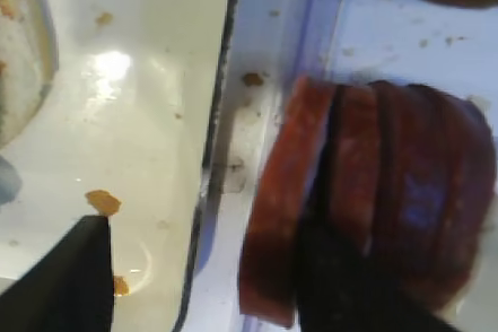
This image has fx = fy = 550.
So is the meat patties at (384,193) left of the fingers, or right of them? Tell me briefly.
With respect to the fingers, the meat patties at (384,193) is located on the right.
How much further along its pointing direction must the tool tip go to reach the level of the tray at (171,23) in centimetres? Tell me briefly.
The approach depth from the fingertips to the tray at (171,23) is about 6.0 centimeters.
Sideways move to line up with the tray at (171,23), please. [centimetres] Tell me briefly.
To be in line with the tray at (171,23), the fingertips should slide 1.0 centimeters left.
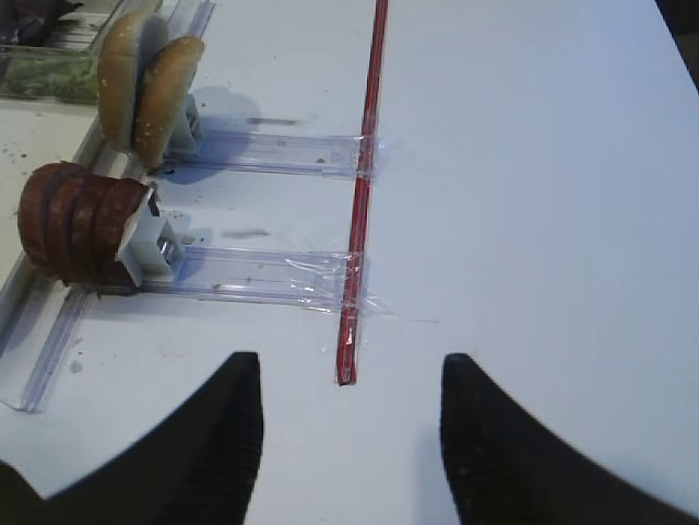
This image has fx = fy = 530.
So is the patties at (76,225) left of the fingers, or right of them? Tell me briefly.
With respect to the fingers, the patties at (76,225) is located on the left.
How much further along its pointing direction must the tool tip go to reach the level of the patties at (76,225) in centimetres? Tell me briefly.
The approach depth from the fingertips to the patties at (76,225) is about 16.5 centimeters.
